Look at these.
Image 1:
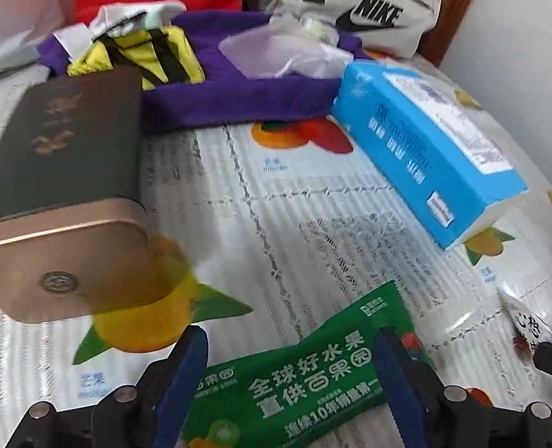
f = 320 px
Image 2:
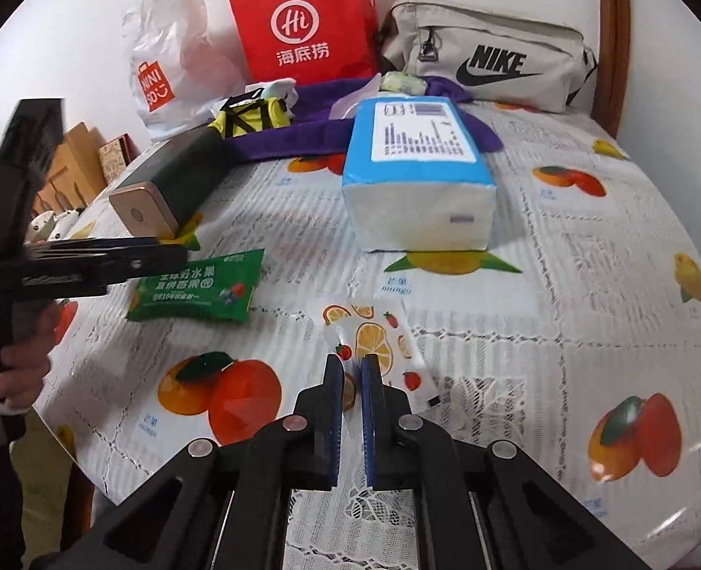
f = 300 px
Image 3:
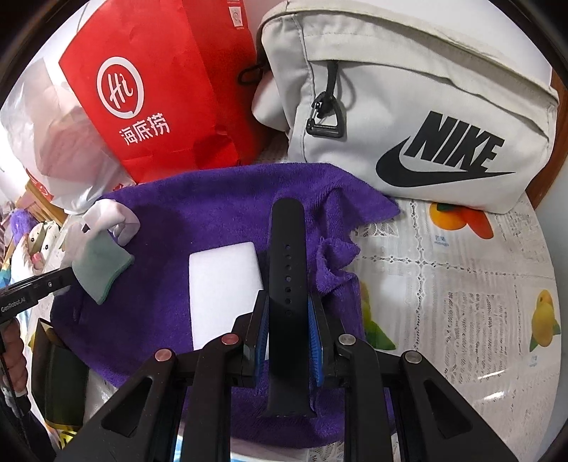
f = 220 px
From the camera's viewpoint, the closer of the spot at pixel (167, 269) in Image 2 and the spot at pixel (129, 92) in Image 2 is the spot at pixel (167, 269) in Image 2.
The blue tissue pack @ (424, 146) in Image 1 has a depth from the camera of 19 centimetres.
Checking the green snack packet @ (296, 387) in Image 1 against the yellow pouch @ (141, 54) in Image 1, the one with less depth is the green snack packet.
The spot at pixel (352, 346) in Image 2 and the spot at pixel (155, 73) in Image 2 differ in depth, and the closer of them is the spot at pixel (352, 346) in Image 2.
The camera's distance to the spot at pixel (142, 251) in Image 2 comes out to 15 centimetres.
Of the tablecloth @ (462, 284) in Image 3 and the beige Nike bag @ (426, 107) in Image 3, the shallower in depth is the beige Nike bag.
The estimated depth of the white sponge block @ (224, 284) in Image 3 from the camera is 13 centimetres.
